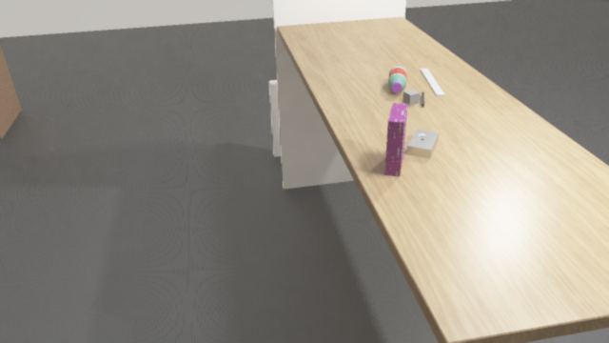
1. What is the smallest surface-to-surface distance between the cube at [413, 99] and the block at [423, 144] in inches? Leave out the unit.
7.8
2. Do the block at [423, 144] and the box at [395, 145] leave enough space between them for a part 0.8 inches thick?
no
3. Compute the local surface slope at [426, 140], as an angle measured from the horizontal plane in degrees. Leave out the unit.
3
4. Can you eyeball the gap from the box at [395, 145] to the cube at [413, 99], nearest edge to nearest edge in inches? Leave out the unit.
11.7
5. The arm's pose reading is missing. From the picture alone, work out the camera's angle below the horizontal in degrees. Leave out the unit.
31
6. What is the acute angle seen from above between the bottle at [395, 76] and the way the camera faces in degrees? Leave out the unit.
11
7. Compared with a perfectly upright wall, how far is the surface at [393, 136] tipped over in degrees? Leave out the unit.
0
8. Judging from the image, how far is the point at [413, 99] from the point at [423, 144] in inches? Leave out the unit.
11.2
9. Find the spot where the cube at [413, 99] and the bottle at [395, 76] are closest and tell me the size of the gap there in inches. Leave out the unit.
1.2
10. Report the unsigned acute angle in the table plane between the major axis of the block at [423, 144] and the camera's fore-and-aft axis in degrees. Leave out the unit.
24
